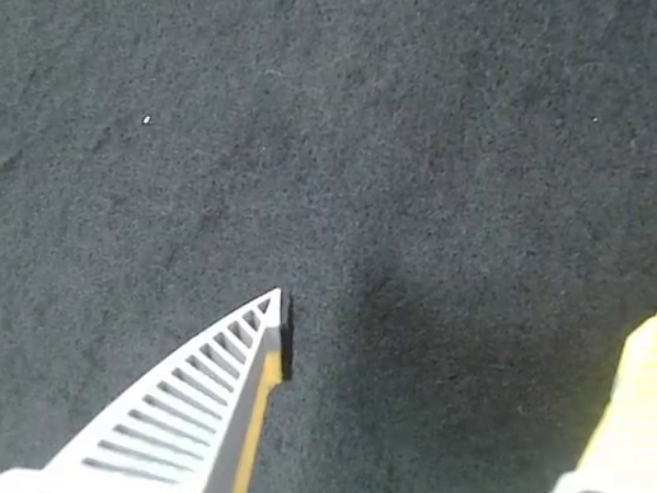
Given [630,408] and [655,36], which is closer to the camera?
[630,408]

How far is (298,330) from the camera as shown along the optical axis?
0.148 meters

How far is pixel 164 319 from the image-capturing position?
157mm

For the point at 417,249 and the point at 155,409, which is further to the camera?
the point at 417,249

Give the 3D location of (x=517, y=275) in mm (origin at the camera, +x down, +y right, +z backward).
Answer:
(7, 44, -136)

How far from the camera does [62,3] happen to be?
0.172 meters

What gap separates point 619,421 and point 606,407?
0.031 meters

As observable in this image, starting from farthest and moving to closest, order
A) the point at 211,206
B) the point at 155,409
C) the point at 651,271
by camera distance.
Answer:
the point at 211,206
the point at 651,271
the point at 155,409

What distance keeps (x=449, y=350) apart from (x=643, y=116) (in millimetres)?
69

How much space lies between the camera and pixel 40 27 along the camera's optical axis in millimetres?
173

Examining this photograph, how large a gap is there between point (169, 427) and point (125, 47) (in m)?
0.119

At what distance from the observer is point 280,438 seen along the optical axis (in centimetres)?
14.7

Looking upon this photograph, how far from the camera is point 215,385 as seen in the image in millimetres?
101

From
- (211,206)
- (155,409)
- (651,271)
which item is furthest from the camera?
(211,206)

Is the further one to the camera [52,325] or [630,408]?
[52,325]

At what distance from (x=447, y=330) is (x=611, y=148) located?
0.185 feet

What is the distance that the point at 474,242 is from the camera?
13.9 cm

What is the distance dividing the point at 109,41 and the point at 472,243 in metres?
0.119

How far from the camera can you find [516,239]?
13.7 cm

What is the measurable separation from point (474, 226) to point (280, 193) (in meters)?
0.050

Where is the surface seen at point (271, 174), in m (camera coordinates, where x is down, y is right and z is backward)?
(-0.019, -0.015, -0.152)

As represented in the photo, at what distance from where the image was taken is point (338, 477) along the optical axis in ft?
0.467

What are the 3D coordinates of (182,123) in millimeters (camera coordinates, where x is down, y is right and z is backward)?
(-34, -41, -160)
